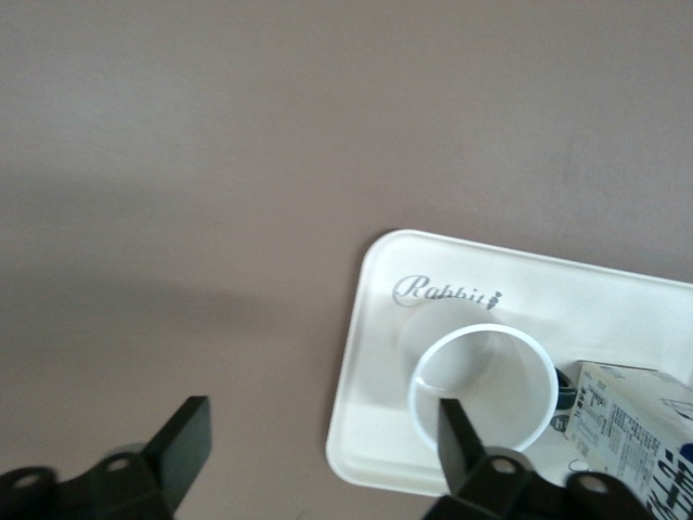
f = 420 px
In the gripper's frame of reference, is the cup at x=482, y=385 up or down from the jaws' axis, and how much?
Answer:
5.1 centimeters down
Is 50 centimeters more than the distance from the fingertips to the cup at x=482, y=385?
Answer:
yes
